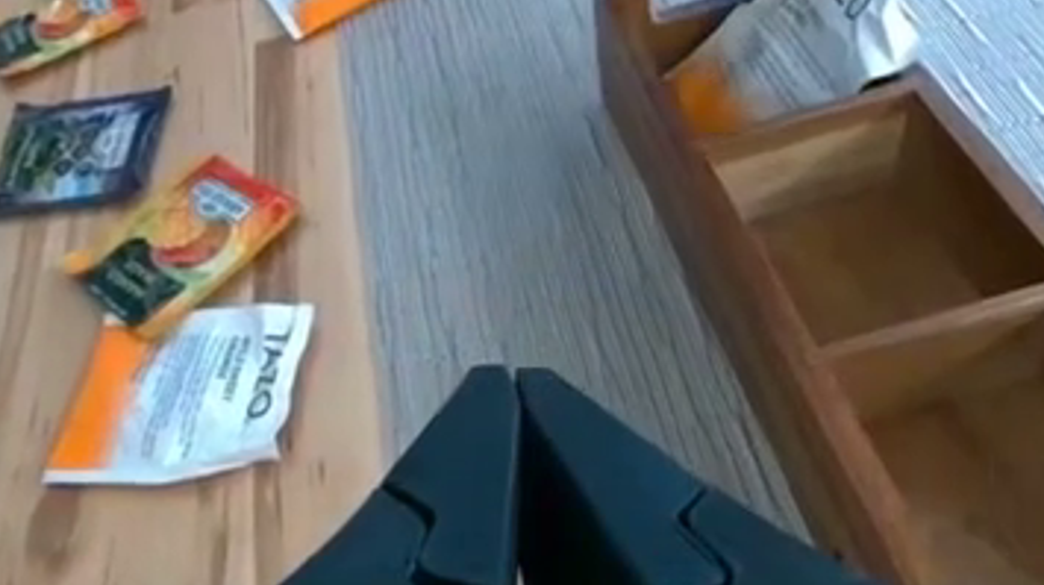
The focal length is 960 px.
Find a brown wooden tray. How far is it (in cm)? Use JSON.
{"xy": [1016, 457], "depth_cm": 24.6}
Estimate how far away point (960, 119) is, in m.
0.269
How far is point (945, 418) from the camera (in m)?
0.255
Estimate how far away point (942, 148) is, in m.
0.271
